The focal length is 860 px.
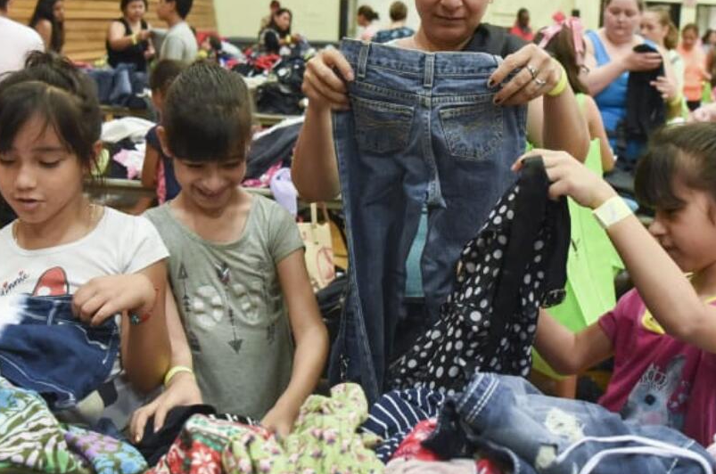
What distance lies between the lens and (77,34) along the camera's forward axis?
36.8 feet

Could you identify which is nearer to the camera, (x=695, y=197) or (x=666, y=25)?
(x=695, y=197)

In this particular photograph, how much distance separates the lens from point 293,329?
1956mm

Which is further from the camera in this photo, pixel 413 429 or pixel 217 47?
pixel 217 47

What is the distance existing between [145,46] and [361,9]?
550 centimetres

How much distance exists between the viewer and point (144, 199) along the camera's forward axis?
406cm

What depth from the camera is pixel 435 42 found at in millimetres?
2001

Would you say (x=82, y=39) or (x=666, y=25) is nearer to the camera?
(x=666, y=25)

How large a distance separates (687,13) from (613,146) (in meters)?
14.0

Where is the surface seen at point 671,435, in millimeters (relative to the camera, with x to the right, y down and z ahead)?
(440, 278, 1196)

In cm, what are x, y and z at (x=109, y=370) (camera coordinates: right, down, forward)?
(-41, 22, 144)

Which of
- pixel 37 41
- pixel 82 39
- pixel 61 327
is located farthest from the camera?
pixel 82 39

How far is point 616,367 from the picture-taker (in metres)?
1.79

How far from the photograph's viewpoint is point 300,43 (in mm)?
7585

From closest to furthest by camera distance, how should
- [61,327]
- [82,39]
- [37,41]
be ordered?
[61,327], [37,41], [82,39]

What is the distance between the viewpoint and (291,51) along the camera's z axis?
7.39m

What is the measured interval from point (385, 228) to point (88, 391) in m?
0.80

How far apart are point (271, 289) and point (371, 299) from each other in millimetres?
228

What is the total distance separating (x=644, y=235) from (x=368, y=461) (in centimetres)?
61

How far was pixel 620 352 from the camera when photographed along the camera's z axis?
1.77m

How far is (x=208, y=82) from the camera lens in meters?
1.88

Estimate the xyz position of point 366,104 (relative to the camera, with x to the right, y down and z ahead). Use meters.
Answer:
(0.02, -0.29, 1.89)

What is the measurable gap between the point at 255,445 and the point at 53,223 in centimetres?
82
